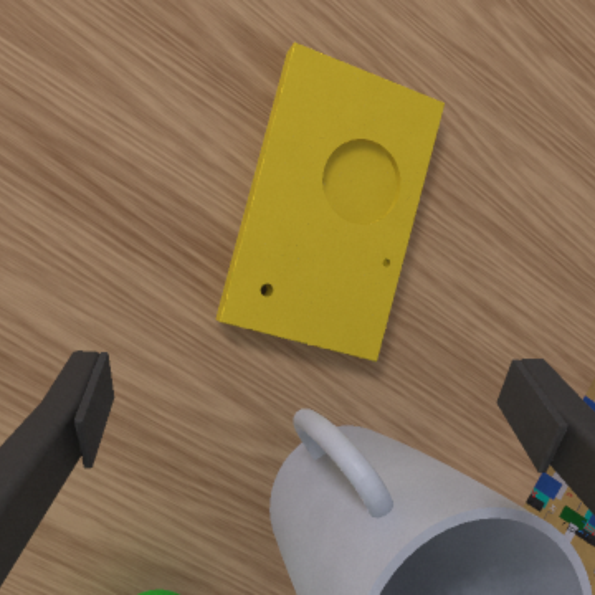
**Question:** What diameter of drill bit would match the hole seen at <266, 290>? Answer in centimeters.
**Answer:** 0.7

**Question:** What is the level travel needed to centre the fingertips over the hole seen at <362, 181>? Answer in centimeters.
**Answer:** 10.5

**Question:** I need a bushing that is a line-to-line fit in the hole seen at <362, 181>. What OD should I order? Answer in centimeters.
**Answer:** 4.4

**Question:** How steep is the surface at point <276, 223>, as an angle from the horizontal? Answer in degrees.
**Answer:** 0

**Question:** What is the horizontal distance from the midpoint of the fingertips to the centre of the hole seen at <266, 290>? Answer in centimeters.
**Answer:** 2.9

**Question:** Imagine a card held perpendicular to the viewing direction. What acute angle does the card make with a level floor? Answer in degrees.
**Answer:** 19

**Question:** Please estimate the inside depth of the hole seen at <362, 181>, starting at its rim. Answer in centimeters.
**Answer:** 0.5

